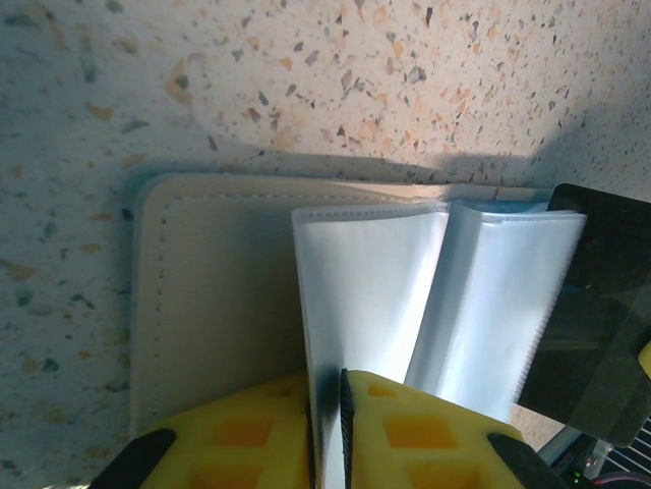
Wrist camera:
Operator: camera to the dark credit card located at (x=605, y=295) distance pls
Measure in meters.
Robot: 0.129 meters
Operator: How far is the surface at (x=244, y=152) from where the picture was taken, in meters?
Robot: 0.069 meters
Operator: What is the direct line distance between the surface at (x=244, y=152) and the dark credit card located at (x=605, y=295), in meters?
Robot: 0.127 meters
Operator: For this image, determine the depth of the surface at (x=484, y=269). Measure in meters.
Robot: 0.110 meters
